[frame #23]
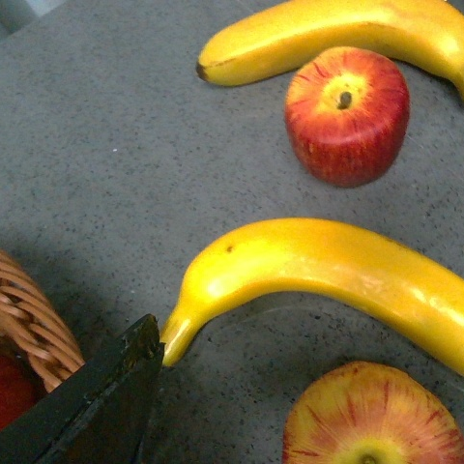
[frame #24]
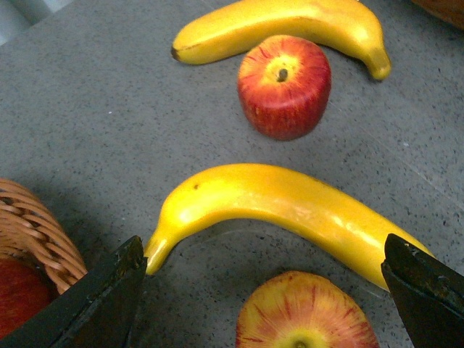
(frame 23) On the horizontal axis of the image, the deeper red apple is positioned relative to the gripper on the left.
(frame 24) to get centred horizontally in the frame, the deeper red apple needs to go right.
